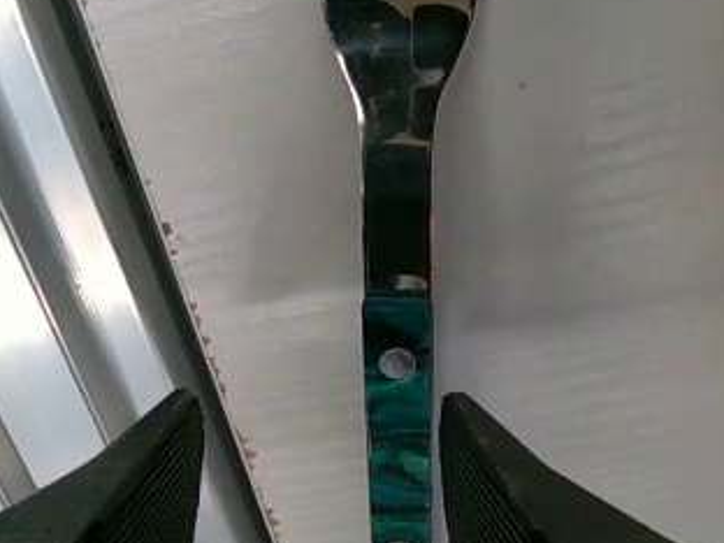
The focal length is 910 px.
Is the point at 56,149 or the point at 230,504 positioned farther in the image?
the point at 230,504

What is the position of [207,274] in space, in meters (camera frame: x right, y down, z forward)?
(-0.028, 0.001, 0.163)

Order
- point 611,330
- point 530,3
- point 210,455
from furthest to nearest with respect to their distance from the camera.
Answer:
1. point 210,455
2. point 611,330
3. point 530,3

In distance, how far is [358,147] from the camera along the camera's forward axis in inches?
5.90

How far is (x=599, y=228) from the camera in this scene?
0.15 m

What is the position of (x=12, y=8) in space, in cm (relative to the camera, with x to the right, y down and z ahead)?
(-5.6, -4.2, 14.3)

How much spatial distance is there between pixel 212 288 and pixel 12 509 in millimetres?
76

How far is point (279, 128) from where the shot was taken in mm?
150

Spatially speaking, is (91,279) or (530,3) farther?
(91,279)

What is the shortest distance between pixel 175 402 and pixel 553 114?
7.4 centimetres

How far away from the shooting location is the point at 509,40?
0.14 metres

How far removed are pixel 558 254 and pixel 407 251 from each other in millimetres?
28

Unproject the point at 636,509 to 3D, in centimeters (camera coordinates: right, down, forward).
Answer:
(5.4, 4.7, 18.0)

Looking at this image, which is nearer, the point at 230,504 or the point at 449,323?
the point at 449,323

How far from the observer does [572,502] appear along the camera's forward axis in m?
0.10

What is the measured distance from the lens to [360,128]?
0.14 m

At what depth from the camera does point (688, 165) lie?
0.15 meters

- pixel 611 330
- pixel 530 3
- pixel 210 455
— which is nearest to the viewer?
pixel 530 3

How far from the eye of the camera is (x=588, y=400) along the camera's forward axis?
0.17 m

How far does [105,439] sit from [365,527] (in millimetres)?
57

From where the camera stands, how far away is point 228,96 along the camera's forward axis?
0.15m

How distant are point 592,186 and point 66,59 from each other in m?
0.09
